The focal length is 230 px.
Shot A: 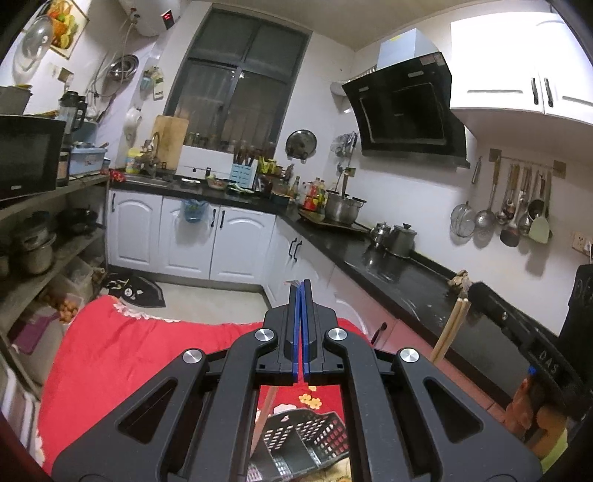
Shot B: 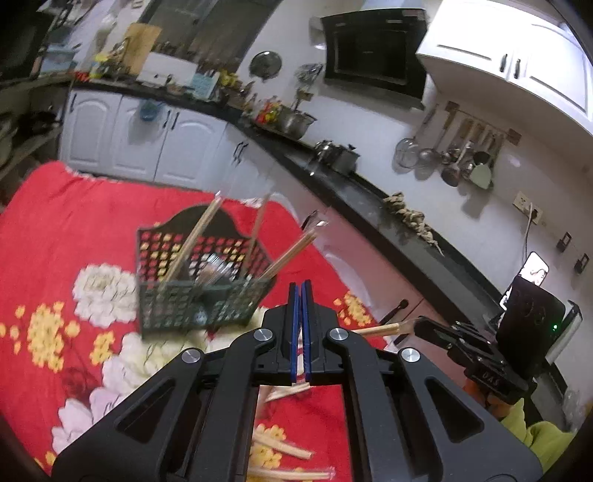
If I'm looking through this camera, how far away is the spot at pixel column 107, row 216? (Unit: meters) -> 0.336
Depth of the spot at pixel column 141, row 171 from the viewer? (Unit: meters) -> 1.352
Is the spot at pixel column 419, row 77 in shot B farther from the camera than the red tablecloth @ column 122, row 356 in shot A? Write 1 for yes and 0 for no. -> 1
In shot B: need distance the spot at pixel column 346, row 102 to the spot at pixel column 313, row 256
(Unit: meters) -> 1.296
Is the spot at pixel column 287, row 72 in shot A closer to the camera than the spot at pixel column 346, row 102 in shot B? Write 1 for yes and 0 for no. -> 0
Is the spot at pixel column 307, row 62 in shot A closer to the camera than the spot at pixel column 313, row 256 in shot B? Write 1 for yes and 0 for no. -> 0
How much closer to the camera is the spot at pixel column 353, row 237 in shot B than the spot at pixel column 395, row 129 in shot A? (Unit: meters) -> 0.587
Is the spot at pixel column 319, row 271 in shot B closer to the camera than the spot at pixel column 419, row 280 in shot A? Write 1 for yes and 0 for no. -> 1
